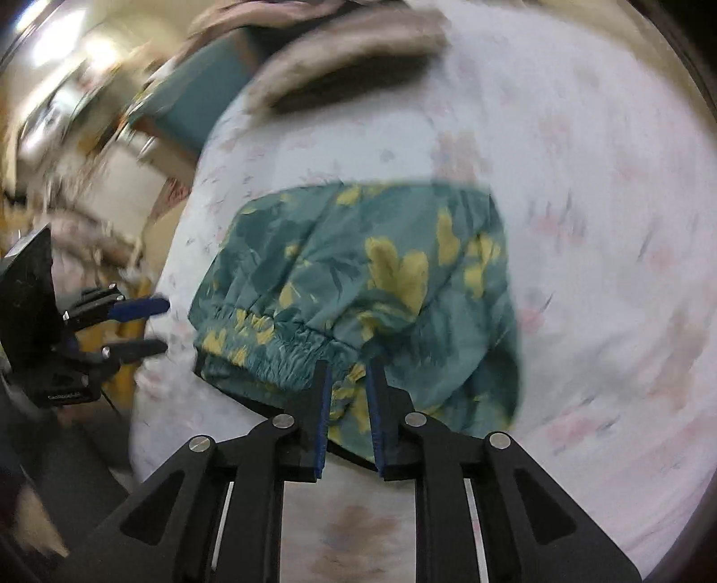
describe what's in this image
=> A black two-finger gripper reaches toward a folded green cloth with a yellow pattern on a pale floral surface, with another gripper at the left and a blurry, cluttered room behind.
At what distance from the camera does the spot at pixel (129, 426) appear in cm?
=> 28.1 cm
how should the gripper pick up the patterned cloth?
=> pinch a folded edge gently, then lift slowly
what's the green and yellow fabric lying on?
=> a pale surface with a faded floral pattern
